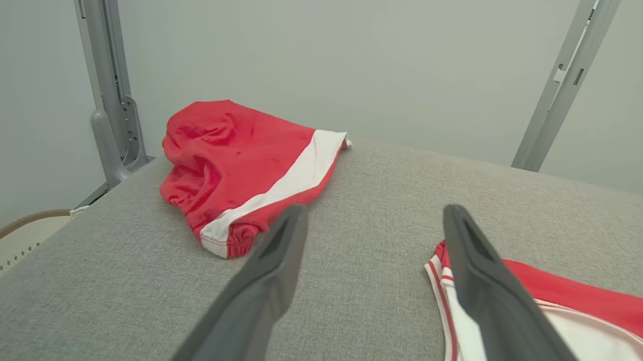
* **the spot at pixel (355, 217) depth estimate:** 33.4 centimetres
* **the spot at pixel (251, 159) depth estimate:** 35.1 centimetres
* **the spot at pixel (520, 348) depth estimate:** 5.7 centimetres
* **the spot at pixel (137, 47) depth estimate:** 85.2 centimetres
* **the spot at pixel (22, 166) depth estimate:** 61.5 centimetres
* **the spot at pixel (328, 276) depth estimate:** 27.0 centimetres
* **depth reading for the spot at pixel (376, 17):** 71.6 centimetres
